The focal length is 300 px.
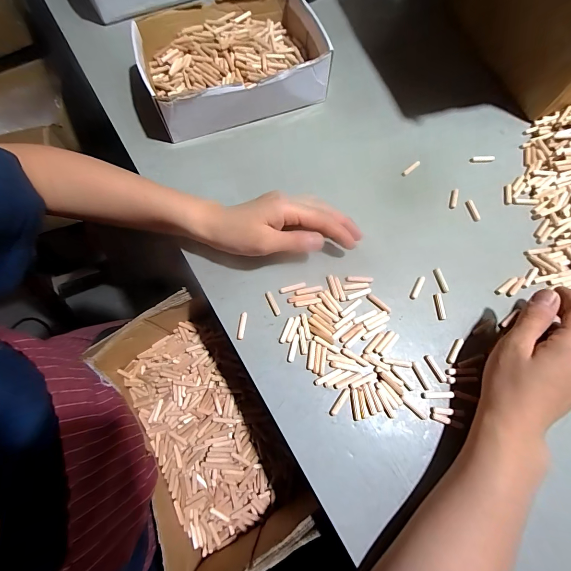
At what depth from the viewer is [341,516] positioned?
269mm

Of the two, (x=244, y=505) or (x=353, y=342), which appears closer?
(x=353, y=342)

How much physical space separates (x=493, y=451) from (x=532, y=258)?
0.238 metres

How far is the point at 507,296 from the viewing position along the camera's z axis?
13.75 inches

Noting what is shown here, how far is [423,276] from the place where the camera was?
13.91 inches

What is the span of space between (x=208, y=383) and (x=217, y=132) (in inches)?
13.91

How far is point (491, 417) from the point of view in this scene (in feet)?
0.853

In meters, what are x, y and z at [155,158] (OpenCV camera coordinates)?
(-0.183, -0.178, 0.424)

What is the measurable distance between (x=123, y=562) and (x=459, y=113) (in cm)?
64.1

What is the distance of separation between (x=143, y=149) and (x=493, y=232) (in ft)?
1.570

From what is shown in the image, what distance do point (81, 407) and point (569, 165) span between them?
0.610 metres

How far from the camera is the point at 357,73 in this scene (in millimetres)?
481

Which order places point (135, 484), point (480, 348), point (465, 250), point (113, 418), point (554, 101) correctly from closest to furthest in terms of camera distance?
point (135, 484)
point (113, 418)
point (480, 348)
point (465, 250)
point (554, 101)

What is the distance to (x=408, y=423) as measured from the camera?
0.976ft

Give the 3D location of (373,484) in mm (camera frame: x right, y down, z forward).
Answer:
(80, 184, 278)

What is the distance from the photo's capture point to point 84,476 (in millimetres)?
227

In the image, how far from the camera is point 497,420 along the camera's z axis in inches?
10.11

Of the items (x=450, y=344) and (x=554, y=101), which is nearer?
(x=450, y=344)

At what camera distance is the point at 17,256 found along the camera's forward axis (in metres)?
0.302

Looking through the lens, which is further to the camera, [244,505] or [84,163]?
[244,505]

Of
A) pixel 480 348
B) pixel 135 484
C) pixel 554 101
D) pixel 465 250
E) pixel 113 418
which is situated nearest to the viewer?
pixel 135 484

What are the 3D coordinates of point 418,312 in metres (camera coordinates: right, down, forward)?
(0.146, 0.030, 0.338)

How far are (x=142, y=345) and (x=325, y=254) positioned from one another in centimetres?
29.4
